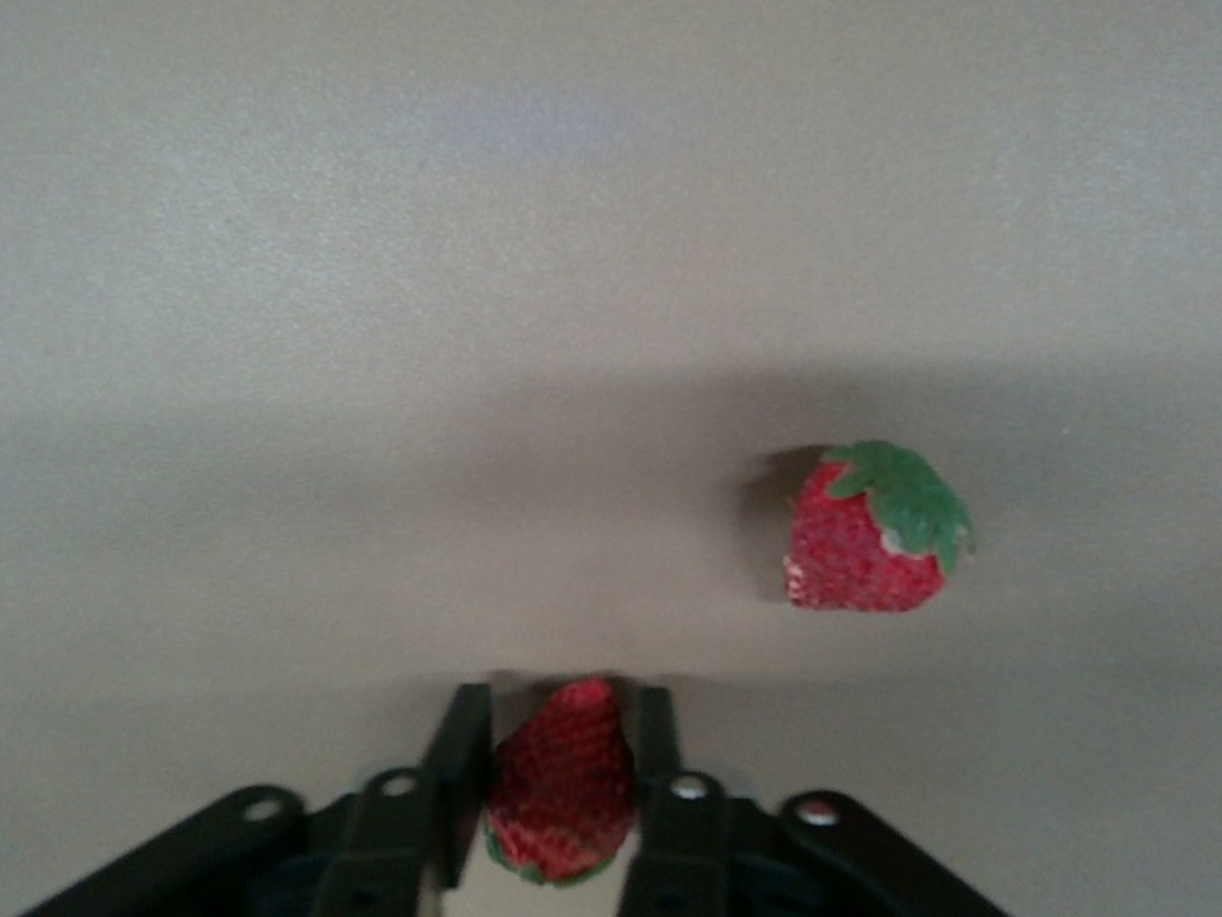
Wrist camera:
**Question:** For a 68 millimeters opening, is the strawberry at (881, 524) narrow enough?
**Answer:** Yes.

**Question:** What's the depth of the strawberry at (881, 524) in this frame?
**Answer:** 12.6 centimeters.

